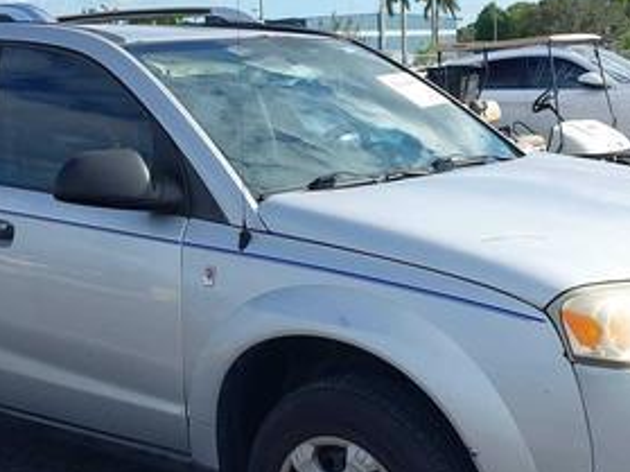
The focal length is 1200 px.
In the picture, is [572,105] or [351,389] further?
[572,105]

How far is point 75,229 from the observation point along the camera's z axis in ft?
12.9

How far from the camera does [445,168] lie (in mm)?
4123

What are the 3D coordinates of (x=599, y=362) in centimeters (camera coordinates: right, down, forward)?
(69, 31, 292)

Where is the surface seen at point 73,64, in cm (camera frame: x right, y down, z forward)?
(-85, -60, 421)

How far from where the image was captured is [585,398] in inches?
115

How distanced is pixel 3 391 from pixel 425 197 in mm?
1769

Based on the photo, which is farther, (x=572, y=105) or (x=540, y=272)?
(x=572, y=105)

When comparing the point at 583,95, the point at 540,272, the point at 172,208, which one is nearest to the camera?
the point at 540,272

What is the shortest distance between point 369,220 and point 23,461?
2433 millimetres

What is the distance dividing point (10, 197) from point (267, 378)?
1.23 metres

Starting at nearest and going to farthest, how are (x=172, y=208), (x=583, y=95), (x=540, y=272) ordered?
1. (x=540, y=272)
2. (x=172, y=208)
3. (x=583, y=95)

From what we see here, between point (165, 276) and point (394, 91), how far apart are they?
1.36 m

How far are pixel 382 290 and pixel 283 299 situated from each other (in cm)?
32

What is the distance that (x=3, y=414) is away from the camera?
4400 mm

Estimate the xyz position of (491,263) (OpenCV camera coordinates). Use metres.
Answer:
(0.45, 0.07, 3.10)

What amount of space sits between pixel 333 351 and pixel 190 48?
1.38m

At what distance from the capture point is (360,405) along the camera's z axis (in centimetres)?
318

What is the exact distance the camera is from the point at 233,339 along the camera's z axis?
3484mm

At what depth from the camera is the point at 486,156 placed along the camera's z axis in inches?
172

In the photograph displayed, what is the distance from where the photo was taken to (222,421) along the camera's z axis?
362 centimetres

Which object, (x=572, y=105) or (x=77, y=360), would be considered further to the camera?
(x=572, y=105)

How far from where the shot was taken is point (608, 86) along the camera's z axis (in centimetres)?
1364
